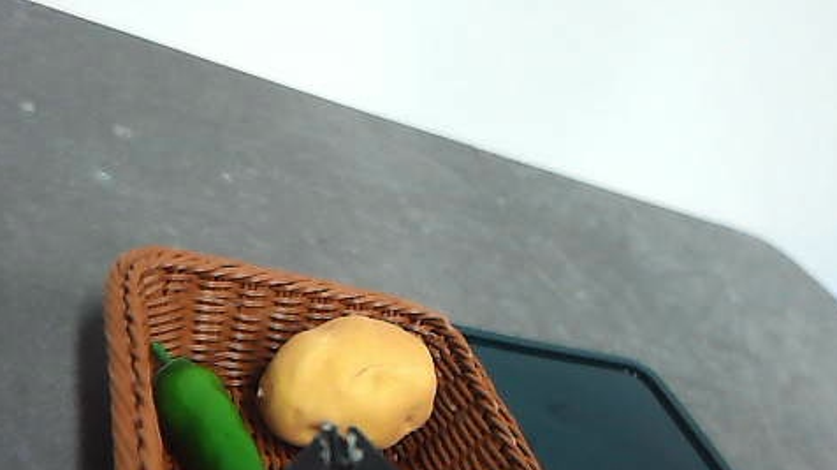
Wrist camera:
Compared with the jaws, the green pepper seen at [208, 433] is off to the left.
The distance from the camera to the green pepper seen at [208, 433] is thirty-three centimetres.
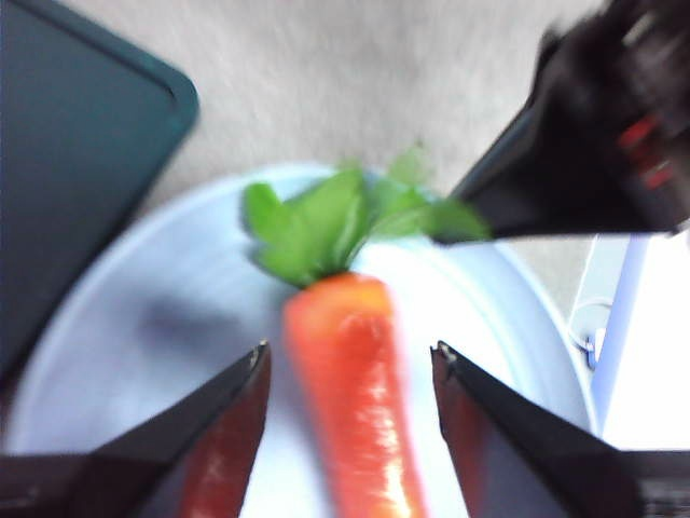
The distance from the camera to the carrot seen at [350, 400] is eleven centimetres.
